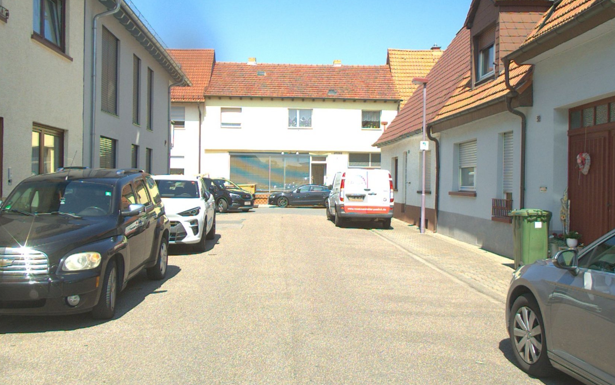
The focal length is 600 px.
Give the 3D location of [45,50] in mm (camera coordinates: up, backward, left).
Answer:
(2757, -12086, 5328)

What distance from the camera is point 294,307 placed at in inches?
285

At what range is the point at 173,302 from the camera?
7603 millimetres

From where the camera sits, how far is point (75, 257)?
6122mm

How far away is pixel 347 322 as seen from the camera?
6.50 meters

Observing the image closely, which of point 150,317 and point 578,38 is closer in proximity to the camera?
point 150,317

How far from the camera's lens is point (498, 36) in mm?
14481

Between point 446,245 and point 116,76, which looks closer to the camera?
point 446,245

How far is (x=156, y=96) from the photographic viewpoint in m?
23.5

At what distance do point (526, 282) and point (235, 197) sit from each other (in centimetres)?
2444

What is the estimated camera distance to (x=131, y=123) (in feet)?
63.6

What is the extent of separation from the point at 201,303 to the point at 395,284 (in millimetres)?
3131

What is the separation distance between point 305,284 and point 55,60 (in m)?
7.72

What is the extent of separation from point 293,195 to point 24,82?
81.7 feet

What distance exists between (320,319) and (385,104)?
32.7m

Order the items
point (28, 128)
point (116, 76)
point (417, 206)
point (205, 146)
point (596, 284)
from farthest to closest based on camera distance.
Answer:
point (205, 146) → point (417, 206) → point (116, 76) → point (28, 128) → point (596, 284)

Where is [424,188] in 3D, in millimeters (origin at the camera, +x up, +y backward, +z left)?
(145, -21126, -4097)

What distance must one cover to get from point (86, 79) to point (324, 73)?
28.0 meters

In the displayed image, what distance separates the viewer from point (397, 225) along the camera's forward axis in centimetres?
2139

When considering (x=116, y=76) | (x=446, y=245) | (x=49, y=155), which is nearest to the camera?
(x=49, y=155)

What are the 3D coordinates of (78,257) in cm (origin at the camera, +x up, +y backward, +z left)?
(-65, -622, 239)

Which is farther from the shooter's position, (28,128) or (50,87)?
(50,87)

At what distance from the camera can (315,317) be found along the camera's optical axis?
22.2ft
